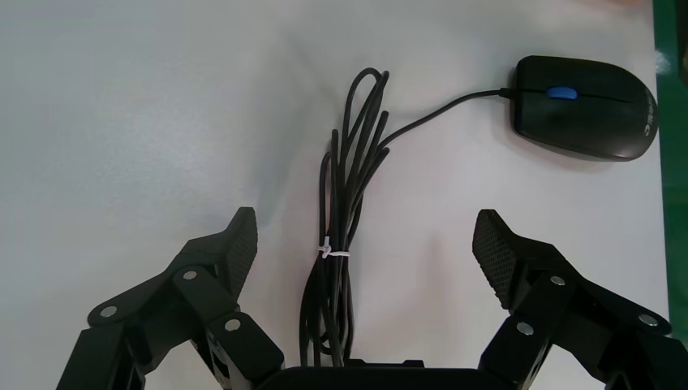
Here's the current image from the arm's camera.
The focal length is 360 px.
[request] I'm about to grab the black mouse near x=584, y=118. How wide is it? Answer in cm. Number only.
[reply] 5.8
